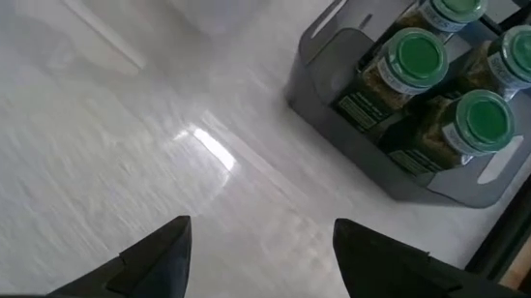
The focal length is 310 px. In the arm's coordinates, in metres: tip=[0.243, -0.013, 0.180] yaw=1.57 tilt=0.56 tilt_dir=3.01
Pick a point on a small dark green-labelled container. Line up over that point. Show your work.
Small dark green-labelled container: at (431, 143)
Spot straight below the gripper: (230, 233)
Gap right in the image ≈ 0.146 m
Gap up in the image ≈ 0.066 m
Image right, in the arm's axes = (cos(yaw), sin(yaw)) = (cos(1.57), sin(1.57)) = (0.001, 1.000)
Image up, in the arm's axes = (-sin(yaw), cos(yaw)) = (-1.000, 0.001)
Move = gap right × image right + gap up × image up = 0.146 × (0.001, 1.000) + 0.066 × (-1.000, 0.001) = (-0.066, 0.146) m
New position = tip + move = (0.243, -0.013) + (-0.066, 0.146) = (0.177, 0.133) m
Length of the move = √((-0.066)² + 0.146²) = 0.160 m
Lined up already (within 0.02 m)? 0.160 ≥ 0.02, so no
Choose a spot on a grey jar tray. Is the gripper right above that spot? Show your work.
Grey jar tray: at (333, 46)
Spot straight below the gripper: (230, 233)
Gap right in the image ≈ 0.109 m
Gap up in the image ≈ 0.197 m
Image right, in the arm's axes = (cos(yaw), sin(yaw)) = (cos(1.57), sin(1.57)) = (0.001, 1.000)
Image up, in the arm's axes = (-sin(yaw), cos(yaw)) = (-1.000, 0.001)
Move = gap right × image right + gap up × image up = 0.109 × (0.001, 1.000) + 0.197 × (-1.000, 0.001) = (-0.197, 0.109) m
New position = tip + move = (0.243, -0.013) + (-0.197, 0.109) = (0.046, 0.096) m
Length of the move = √((-0.197)² + 0.109²) = 0.225 m
Lined up (within 0.02 m)? 0.225 ≥ 0.02, so no
